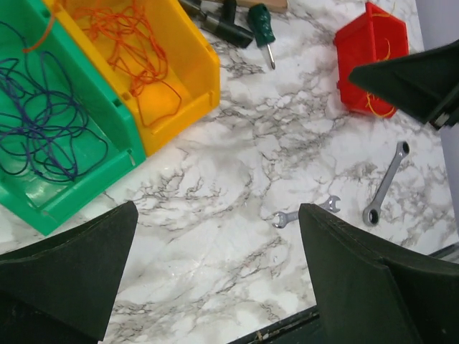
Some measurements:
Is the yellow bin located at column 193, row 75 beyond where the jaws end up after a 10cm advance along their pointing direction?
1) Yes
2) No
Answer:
1
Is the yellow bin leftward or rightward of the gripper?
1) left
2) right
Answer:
1
